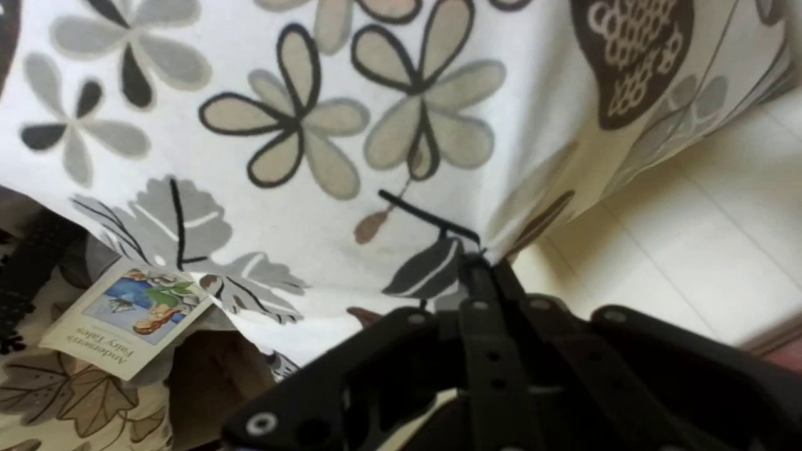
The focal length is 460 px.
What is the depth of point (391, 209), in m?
0.155
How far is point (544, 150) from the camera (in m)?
0.140
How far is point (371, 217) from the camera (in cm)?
15.8
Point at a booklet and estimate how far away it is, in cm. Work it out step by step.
Location: (132, 314)
Edge pixels: (90, 287), (160, 357)
Size in the image = √((160 − 90)² + (357 − 287)²) = 99 px
Real size ≈ 14.1 cm
Distance = focal length × real size / size in the image = 460 × 14.1 / 99 = 65.5 cm
